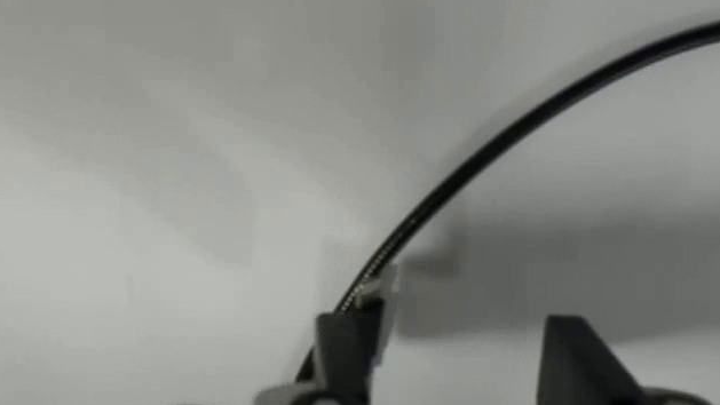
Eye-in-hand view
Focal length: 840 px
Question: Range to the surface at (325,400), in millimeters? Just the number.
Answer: 125

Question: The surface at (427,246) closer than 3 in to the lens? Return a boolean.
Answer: false

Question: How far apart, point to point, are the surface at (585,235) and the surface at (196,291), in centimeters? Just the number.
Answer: 8.9

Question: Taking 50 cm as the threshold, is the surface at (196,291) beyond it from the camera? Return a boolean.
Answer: false

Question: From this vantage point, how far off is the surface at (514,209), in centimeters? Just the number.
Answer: 19.0

